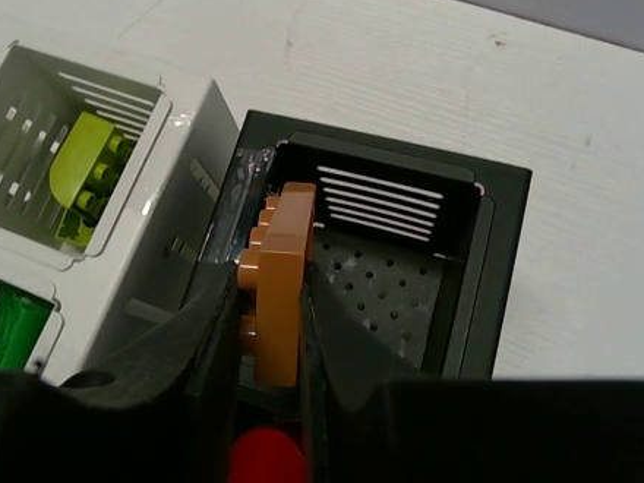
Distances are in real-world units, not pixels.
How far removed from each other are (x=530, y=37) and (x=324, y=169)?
0.209m

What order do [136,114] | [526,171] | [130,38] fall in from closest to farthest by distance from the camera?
[526,171], [136,114], [130,38]

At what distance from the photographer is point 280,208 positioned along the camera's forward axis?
152 mm

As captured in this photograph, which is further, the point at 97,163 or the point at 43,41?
the point at 97,163

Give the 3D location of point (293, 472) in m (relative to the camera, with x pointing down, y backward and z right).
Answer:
(0.089, -0.226, -0.011)

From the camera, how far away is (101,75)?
23.3 centimetres

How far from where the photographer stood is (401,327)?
29.5 cm

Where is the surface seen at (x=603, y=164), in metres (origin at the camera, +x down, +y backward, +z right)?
(-0.044, -0.334, 0.162)

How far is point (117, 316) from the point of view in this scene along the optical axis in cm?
21.5

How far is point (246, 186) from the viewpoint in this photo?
21.0 centimetres

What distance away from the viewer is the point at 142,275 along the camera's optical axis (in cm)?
22.4

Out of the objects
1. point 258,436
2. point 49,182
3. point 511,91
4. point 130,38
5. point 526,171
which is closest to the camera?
point 526,171

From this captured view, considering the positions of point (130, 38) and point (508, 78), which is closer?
point (508, 78)

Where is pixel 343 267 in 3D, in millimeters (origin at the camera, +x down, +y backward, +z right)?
(13, -305, 11)

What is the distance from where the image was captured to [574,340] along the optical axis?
312mm

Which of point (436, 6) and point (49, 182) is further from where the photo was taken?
point (436, 6)

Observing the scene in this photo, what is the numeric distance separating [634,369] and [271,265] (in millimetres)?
258

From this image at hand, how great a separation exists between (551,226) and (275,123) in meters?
0.188

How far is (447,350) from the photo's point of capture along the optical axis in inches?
7.43

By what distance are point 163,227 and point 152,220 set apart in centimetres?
1.2

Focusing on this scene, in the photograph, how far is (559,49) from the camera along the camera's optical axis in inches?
13.94

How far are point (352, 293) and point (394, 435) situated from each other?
26.9cm

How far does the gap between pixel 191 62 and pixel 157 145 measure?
0.588ft
